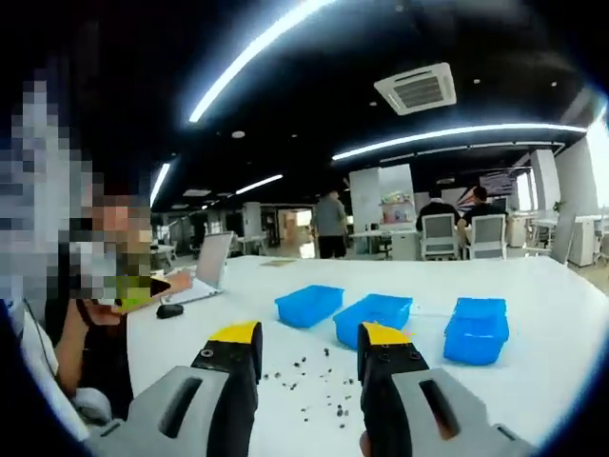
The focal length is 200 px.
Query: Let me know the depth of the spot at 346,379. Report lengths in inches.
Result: 9.5 inches
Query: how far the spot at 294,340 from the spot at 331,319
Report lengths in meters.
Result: 0.102 meters
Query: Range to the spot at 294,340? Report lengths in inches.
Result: 14.4 inches
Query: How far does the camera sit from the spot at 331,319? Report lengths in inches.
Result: 16.7 inches
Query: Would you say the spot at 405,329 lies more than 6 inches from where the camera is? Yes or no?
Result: Yes
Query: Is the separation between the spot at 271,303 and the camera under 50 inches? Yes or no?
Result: Yes
